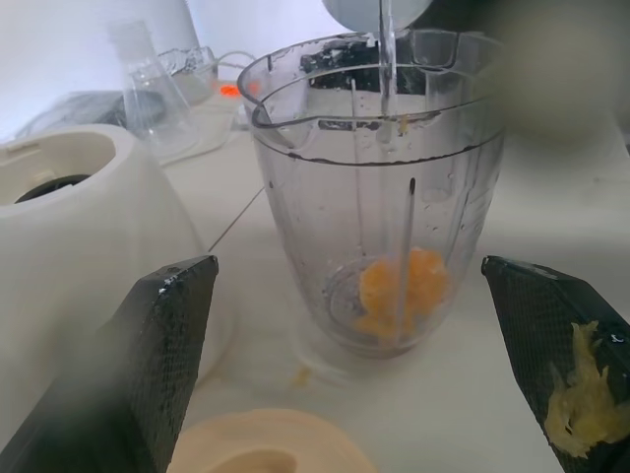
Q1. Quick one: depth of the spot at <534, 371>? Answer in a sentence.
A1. The spot at <534, 371> appears at a camera distance of 3.1 in.

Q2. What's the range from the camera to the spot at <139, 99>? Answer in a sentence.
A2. The camera sees the spot at <139, 99> at a depth of 21.0 in.

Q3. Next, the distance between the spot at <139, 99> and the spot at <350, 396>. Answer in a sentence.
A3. The spot at <139, 99> and the spot at <350, 396> sit about 19.4 in from each other.

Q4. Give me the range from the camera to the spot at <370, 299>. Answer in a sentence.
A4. Along the camera's viewing axis, the spot at <370, 299> is 8.9 in out.

